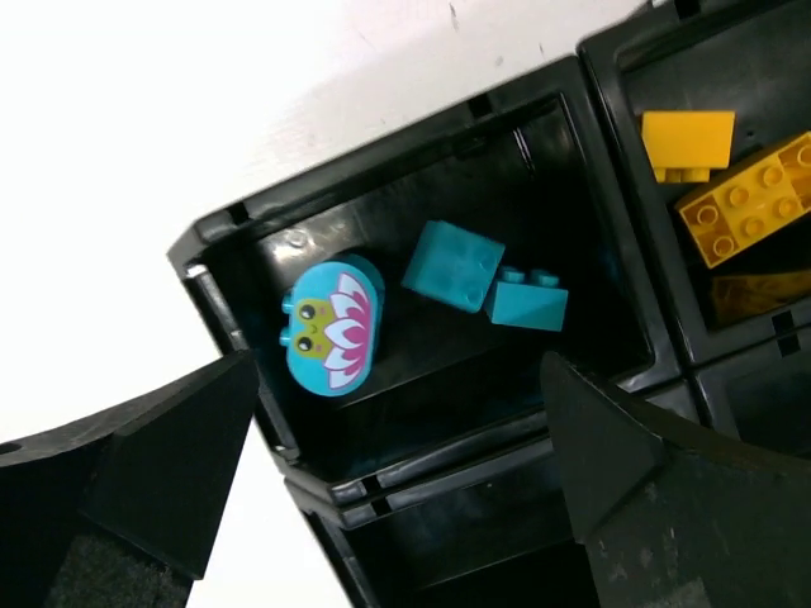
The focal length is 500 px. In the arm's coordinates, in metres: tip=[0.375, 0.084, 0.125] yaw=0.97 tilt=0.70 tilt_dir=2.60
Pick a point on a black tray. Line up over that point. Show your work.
Black tray: pixel (739, 57)
Spot straight below the gripper: (418, 302)
Gap right in the picture ≈ 0.148 m
Gap up in the picture ≈ 0.116 m
Picture right, in the arm's axes = (cos(yaw), sin(yaw)) = (cos(0.97), sin(0.97)) = (0.565, 0.825)
Picture up, in the arm's axes = (-sin(yaw), cos(yaw)) = (-0.825, 0.565)
Move = gap right × picture right + gap up × picture up = 0.148 × (0.565, 0.825) + 0.116 × (-0.825, 0.565) = (-0.012, 0.188) m
Goal = tip + move = (0.375, 0.084) + (-0.012, 0.188) = (0.363, 0.272) m
Length of the move = √((-0.012)² + 0.188²) = 0.188 m
Lined up before the move (within 0.02 m)? 0.188 ≥ 0.02, so no
